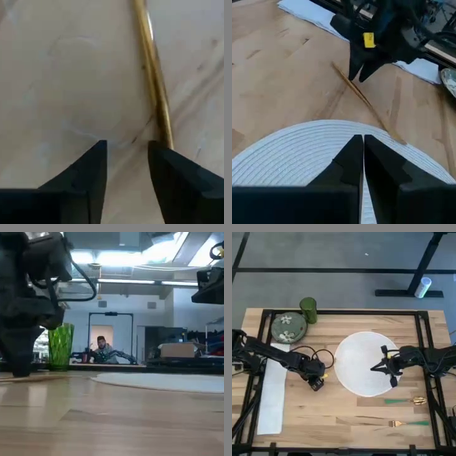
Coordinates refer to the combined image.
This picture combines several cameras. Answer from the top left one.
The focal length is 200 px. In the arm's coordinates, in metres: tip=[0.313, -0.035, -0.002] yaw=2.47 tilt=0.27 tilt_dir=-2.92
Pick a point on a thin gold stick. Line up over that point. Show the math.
Thin gold stick: at (152, 62)
Spot straight below the gripper: (121, 149)
Error right in the image ≈ 0.015 m
Error up in the image ≈ 0.047 m
Image right, in the arm's axes = (cos(yaw), sin(yaw)) = (cos(2.47), sin(2.47)) = (-0.783, 0.622)
Image up, in the arm's axes = (-sin(yaw), cos(yaw)) = (-0.622, -0.783)
Move = error right × image right + error up × image up = 0.015 × (-0.783, 0.622) + 0.047 × (-0.622, -0.783) = (-0.041, -0.027) m
Goal = tip + move = (0.313, -0.035) + (-0.041, -0.027) = (0.272, -0.062) m
Length of the move = √((-0.041)² + (-0.027)²) = 0.049 m
Lined up before moving (within 0.02 m)? 0.049 ≥ 0.02, so no
